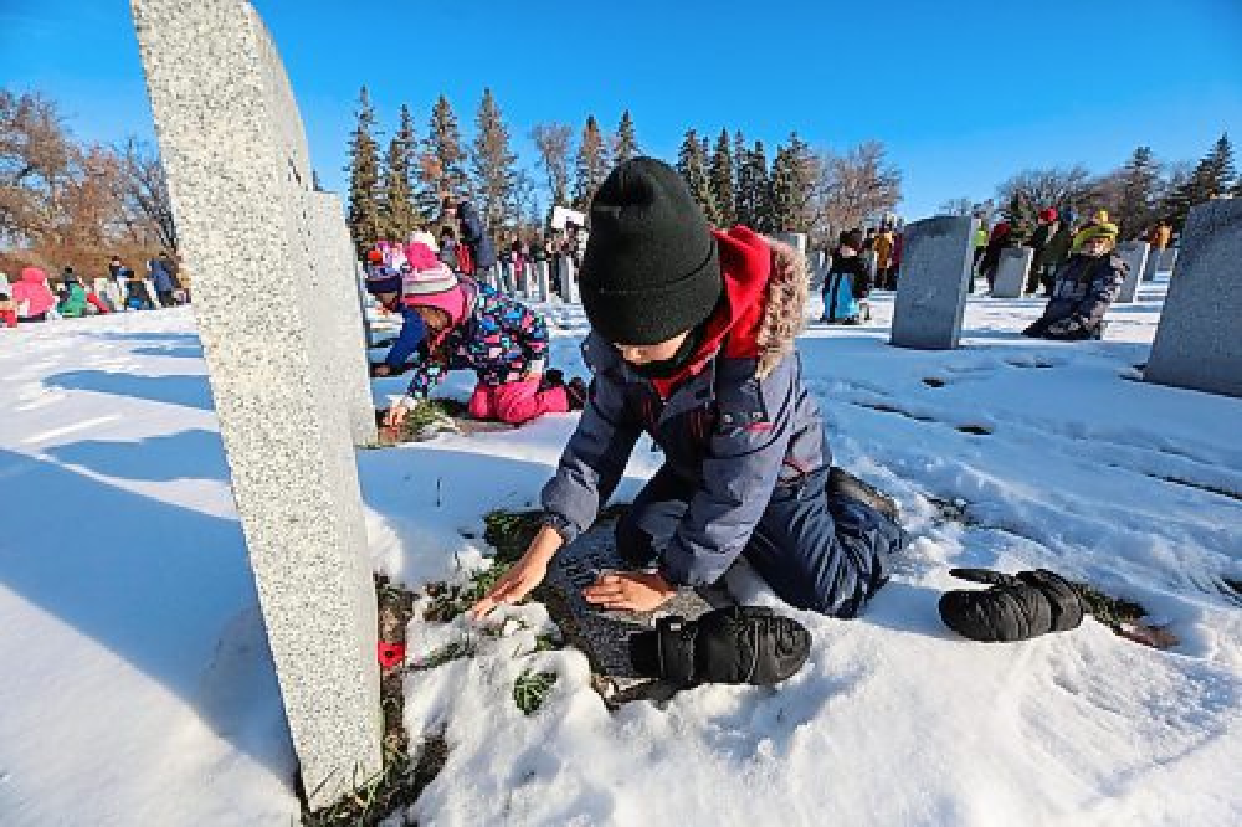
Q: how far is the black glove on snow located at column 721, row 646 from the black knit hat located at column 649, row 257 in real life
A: They're about 20.7 inches apart.
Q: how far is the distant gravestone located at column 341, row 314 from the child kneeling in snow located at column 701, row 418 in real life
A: They're about 49.2 inches apart.
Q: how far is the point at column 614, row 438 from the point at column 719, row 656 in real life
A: They're about 17.0 inches apart.
